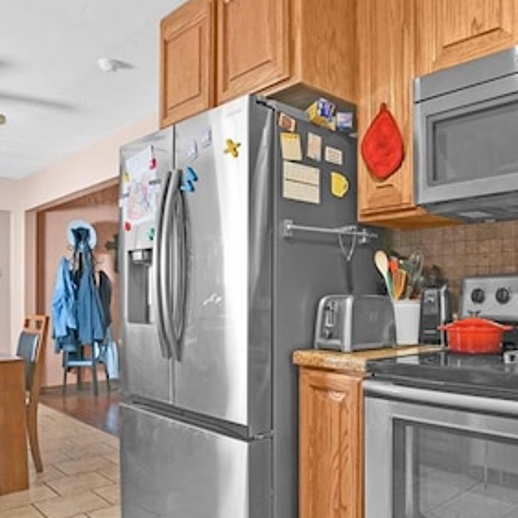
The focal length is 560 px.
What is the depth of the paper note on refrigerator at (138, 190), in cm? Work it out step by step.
Opposite edges: (143, 145), (135, 227)
Real span ≈ 34.7 cm
Span in the image = √((143 − 135)² + (227 − 145)²) = 82 px
Depth = focal length × real span / span in the image = 560 × 34.7 / 82 = 237.0 cm
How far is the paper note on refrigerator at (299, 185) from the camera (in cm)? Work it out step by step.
Opposite edges: (301, 164), (301, 202)
Real span ≈ 13.7 cm
Span in the image = 202 − 164 = 38 px
Depth = focal length × real span / span in the image = 560 × 13.7 / 38 = 201.9 cm
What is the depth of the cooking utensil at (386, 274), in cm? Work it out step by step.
Opposite edges: (385, 251), (391, 298)
Real span ≈ 18.2 cm
Span in the image = √((391 − 385)² + (298 − 251)²) = 47 px
Depth = focal length × real span / span in the image = 560 × 18.2 / 47 = 216.9 cm
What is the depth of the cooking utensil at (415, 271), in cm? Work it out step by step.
Opposite edges: (414, 251), (414, 298)
Real span ≈ 18.8 cm
Span in the image = 298 − 251 = 47 px
Depth = focal length × real span / span in the image = 560 × 18.8 / 47 = 224.0 cm
